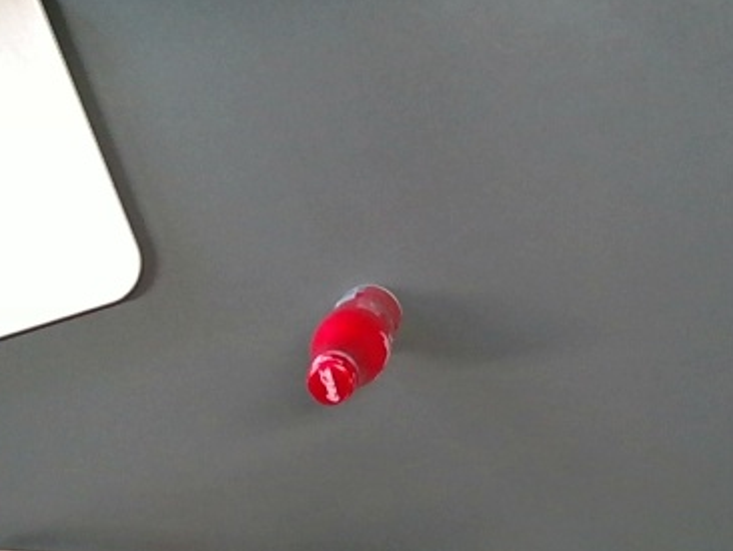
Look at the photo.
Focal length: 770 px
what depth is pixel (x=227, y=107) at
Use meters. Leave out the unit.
0.612

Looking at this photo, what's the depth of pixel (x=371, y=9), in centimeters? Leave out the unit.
58.8

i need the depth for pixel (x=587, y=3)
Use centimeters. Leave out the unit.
57.0

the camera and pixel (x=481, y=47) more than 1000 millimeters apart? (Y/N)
N

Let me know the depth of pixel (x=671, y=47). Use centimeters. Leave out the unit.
56.6

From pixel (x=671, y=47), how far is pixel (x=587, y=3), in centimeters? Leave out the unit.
7.1

